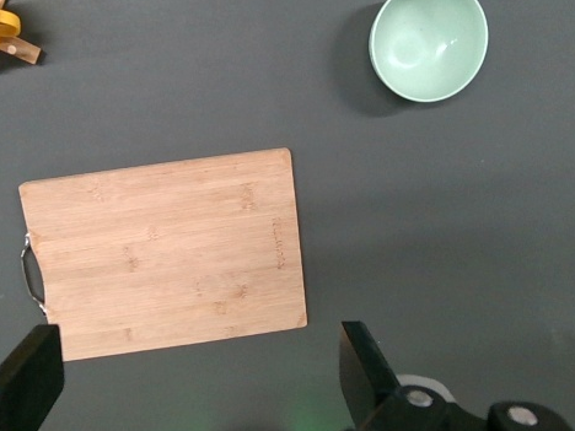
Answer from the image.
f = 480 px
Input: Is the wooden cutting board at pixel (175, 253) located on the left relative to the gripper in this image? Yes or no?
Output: Yes
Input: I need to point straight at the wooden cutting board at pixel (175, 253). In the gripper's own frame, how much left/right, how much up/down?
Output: It's 6.2 centimetres to the left and 7.6 centimetres down.
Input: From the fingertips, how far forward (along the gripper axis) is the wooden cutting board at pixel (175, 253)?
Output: Estimated 42.9 centimetres.
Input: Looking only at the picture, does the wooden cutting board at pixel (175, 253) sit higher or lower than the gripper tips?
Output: In the picture, the wooden cutting board at pixel (175, 253) appears higher than the gripper tips.
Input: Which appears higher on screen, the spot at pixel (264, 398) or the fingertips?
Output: In the camera image, the fingertips appear higher than the spot at pixel (264, 398).
